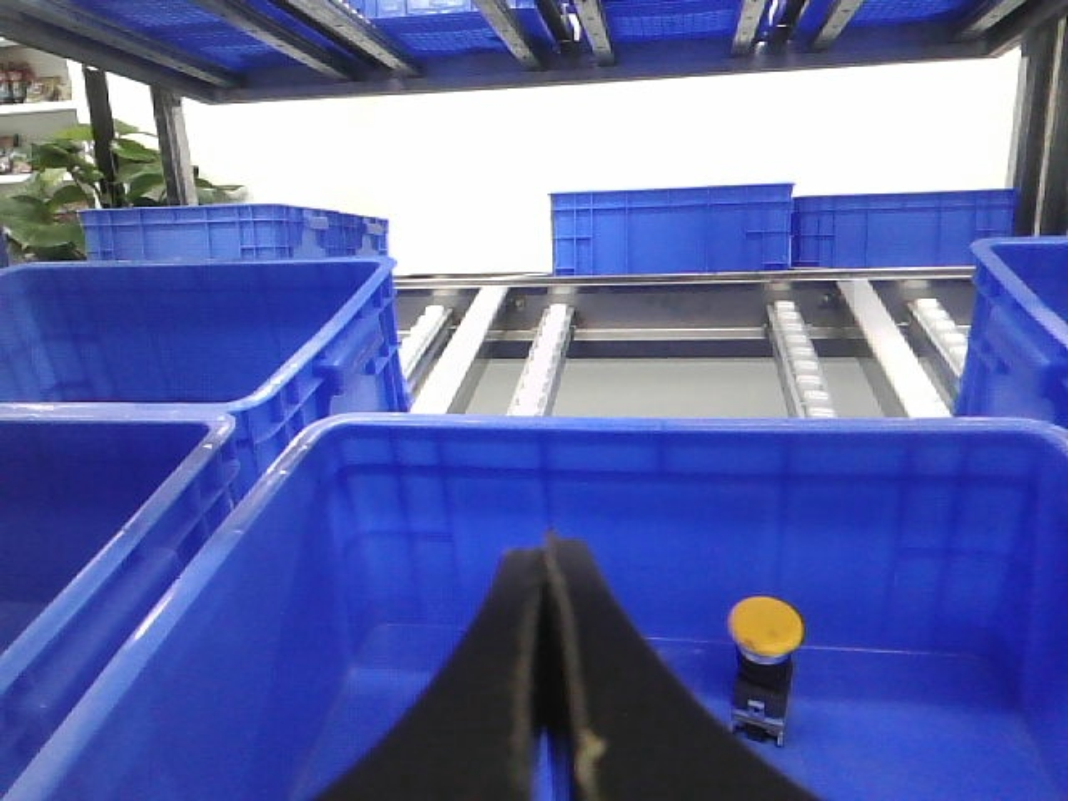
Q1. Of the yellow button at pixel (765, 626) and the crate at pixel (706, 229), which is a longer way from the camera?
A1. crate

Q2. Based on this photo, what's the distance between the crate at pixel (706, 229) and the yellow button at pixel (765, 626)? Report lengths in mm. Digits only.
A2. 987

Q3. For the yellow button at pixel (765, 626), is its width over 20 millimetres?
A3. Yes

